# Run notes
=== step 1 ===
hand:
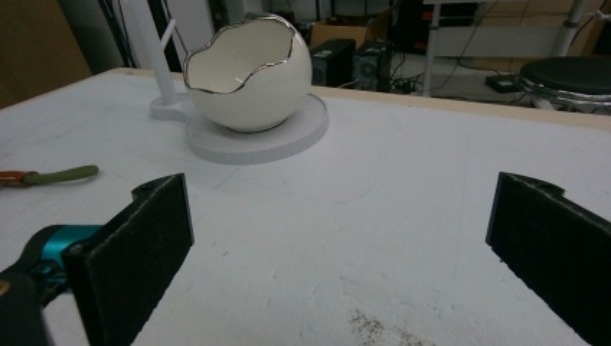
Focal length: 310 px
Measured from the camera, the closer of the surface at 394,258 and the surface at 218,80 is the surface at 394,258.
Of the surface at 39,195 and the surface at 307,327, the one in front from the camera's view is the surface at 307,327.
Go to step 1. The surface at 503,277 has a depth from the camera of 18.9cm.
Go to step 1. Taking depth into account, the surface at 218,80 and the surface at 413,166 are 23.6cm apart.
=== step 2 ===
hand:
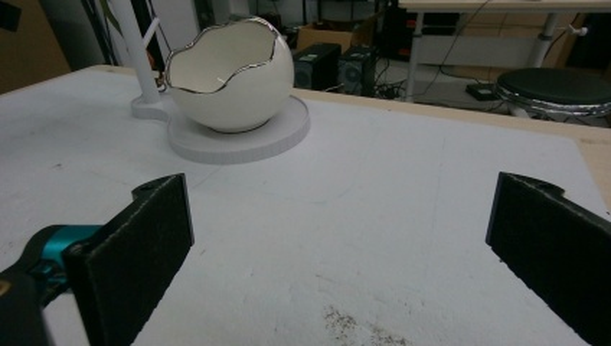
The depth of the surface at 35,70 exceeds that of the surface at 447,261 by 138.4cm.
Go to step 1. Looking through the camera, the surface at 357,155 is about 31.1cm away.
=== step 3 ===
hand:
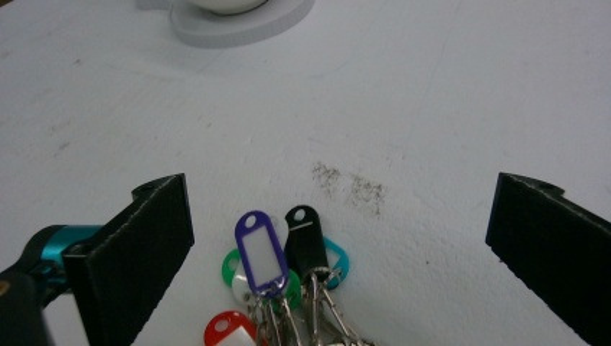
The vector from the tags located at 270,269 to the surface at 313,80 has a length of 16.7cm.
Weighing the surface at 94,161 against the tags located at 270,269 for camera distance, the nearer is the tags located at 270,269.
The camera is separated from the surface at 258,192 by 20.1cm.
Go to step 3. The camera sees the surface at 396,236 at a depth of 16.9cm.
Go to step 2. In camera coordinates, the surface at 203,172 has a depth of 30.6cm.
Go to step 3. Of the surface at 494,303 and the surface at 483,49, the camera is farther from the surface at 483,49.
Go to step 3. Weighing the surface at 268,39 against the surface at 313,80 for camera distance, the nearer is the surface at 313,80.
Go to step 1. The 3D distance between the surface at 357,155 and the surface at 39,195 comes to 31.1cm.
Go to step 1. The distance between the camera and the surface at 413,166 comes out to 28.9cm.
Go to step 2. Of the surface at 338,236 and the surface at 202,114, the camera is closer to the surface at 338,236.
